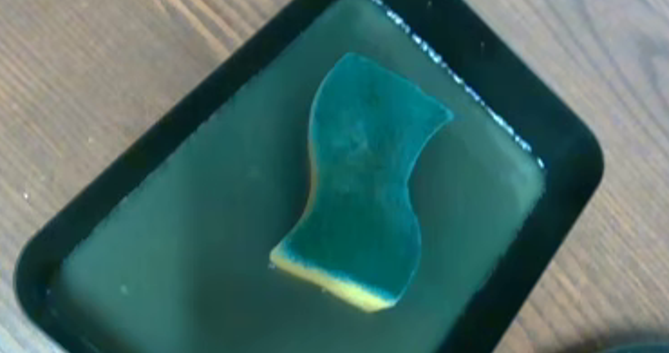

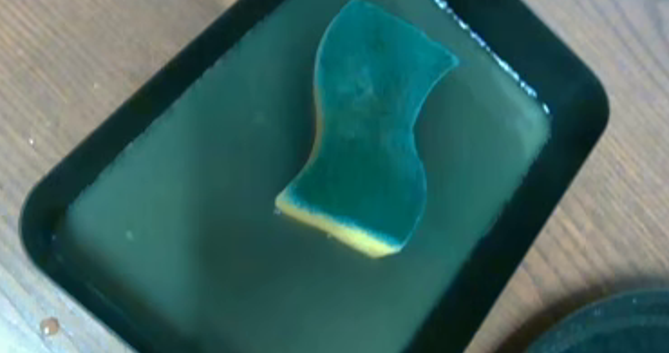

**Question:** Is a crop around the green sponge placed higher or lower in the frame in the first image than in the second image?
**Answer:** lower

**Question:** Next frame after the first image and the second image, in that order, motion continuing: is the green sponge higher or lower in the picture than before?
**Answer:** higher

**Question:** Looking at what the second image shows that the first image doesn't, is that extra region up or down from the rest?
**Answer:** down

